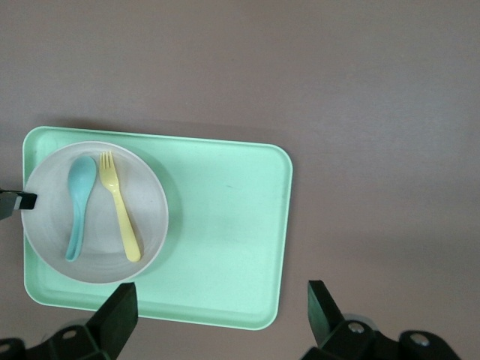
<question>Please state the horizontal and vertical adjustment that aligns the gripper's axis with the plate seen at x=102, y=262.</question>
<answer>Left: 18.8 cm, down: 8.7 cm.</answer>
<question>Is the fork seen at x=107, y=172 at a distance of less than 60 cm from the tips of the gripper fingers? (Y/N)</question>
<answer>Y.</answer>
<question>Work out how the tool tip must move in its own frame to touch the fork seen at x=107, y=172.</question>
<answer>Left: 16.7 cm, up: 4.6 cm, forward: 23.2 cm.</answer>
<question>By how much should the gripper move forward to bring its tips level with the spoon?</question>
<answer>~22.8 cm.</answer>
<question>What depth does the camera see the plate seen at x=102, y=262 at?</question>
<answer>~41.5 cm.</answer>
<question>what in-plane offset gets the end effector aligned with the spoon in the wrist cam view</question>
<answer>Left: 19.9 cm, up: 4.3 cm.</answer>
